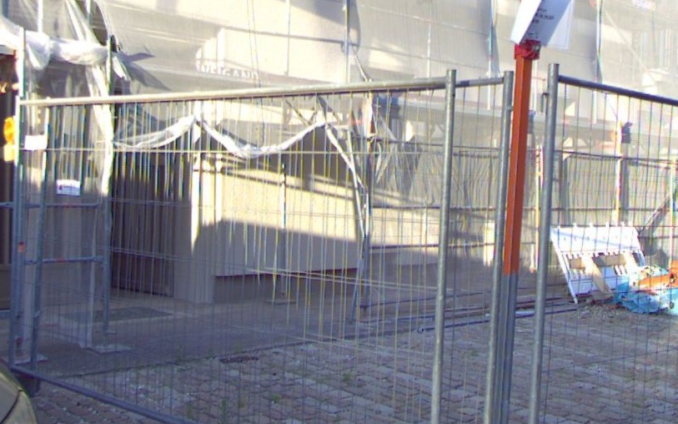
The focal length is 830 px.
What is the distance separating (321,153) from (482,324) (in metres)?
3.14

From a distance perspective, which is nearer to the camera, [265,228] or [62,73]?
[62,73]

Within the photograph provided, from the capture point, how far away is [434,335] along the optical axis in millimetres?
8319

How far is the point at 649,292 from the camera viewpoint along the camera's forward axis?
35.0 feet

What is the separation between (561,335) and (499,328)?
651 millimetres

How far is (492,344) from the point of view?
315 inches

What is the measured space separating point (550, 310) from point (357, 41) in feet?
13.0

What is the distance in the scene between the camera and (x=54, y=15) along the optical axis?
8611 millimetres

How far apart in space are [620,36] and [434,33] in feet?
16.9

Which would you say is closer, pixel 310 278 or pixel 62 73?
pixel 62 73

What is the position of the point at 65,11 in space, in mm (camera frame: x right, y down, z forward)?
(-2882, -2030, 8625)

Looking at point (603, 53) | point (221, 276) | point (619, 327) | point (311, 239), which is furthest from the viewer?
point (603, 53)

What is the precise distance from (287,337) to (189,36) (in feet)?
13.0

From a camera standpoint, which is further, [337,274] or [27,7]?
[337,274]

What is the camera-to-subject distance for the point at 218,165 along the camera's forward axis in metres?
9.89

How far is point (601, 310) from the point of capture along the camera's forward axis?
10402mm

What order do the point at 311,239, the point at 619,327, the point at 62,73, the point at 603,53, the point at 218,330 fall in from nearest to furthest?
the point at 62,73
the point at 218,330
the point at 619,327
the point at 311,239
the point at 603,53

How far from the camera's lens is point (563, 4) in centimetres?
288

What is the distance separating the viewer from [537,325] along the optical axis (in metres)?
9.13

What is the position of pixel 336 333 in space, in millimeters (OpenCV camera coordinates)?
(-28, 1131, 8001)

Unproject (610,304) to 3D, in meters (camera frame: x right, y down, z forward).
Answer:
(3.51, 1.15, 10.83)

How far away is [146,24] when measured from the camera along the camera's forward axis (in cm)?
930

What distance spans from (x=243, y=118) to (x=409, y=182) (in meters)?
3.02
